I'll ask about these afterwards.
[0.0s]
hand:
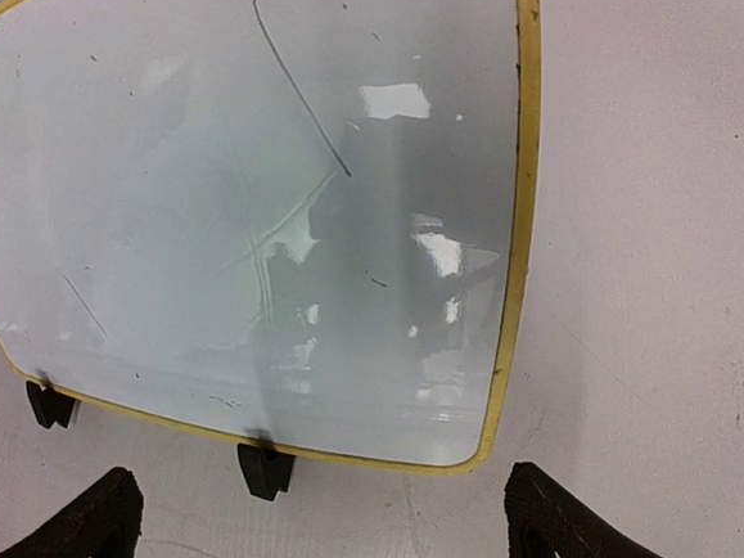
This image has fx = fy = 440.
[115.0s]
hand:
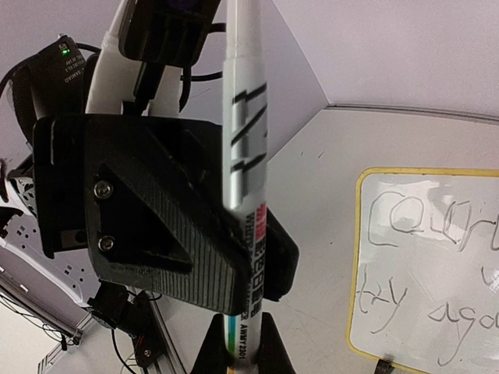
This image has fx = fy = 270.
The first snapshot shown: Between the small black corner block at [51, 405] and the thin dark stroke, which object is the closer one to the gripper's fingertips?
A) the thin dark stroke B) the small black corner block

A

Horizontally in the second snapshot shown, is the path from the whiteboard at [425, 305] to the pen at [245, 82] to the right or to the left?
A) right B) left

B

